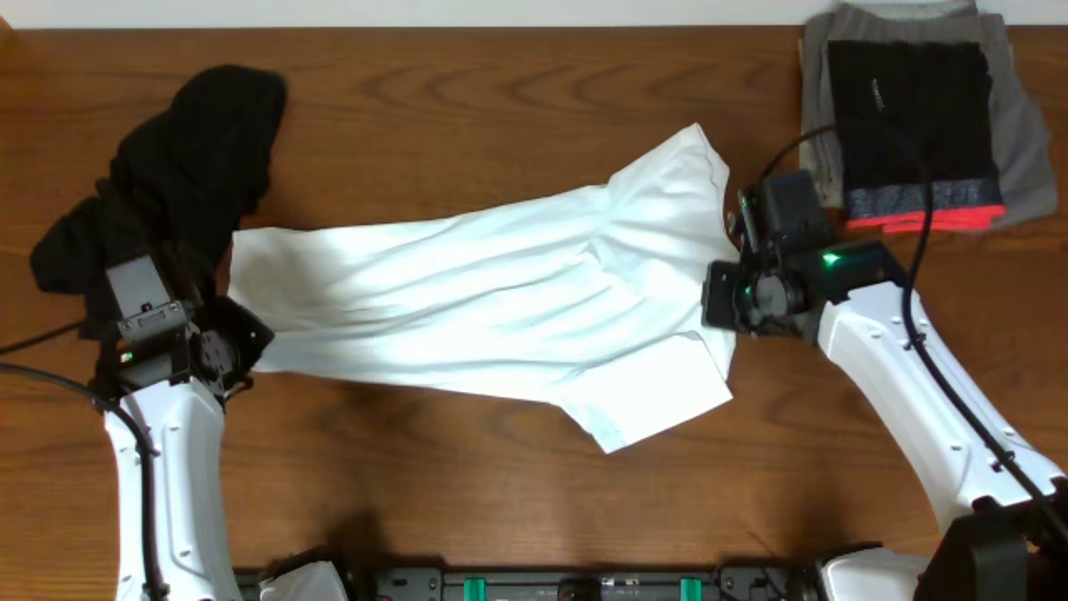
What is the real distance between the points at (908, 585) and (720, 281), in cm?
31.3
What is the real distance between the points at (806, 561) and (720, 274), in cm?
28.0
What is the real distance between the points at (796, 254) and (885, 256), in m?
0.062
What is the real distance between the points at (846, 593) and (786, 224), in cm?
31.6
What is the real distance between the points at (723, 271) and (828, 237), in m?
0.132
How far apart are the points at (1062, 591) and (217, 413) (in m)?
0.549
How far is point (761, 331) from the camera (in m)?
0.742
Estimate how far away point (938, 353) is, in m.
0.500
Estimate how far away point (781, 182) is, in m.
0.628
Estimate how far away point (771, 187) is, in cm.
62.8
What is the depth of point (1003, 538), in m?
0.405
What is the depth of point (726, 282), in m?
0.742
